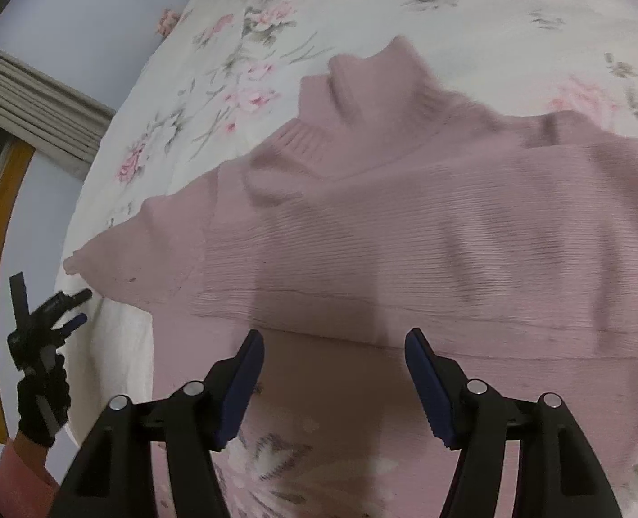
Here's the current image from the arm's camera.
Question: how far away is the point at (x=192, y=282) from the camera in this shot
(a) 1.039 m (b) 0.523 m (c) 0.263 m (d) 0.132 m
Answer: c

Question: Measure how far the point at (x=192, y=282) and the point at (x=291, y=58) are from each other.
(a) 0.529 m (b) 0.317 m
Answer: b

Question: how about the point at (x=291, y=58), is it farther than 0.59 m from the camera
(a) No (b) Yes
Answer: a

